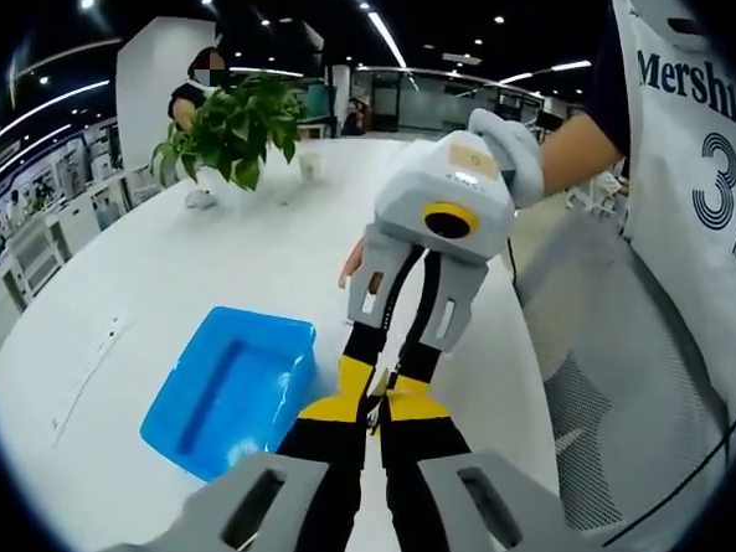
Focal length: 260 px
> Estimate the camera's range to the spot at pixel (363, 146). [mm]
1309
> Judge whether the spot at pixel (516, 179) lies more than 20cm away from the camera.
no
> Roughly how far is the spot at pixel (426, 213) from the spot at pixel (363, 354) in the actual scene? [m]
0.089
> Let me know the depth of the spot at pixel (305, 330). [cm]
23.8
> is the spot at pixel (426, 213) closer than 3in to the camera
no
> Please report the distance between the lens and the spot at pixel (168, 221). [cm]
55.8
